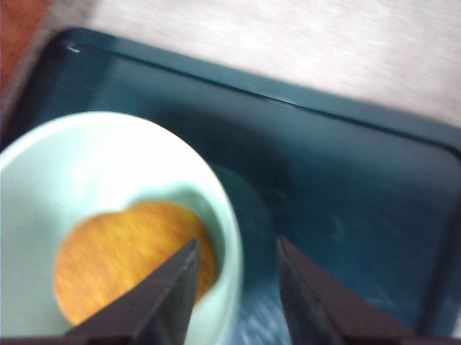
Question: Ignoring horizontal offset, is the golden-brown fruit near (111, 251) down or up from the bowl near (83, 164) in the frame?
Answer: Down.

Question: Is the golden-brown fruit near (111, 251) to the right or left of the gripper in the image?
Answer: Left.

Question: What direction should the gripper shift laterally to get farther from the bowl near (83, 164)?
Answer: Right.

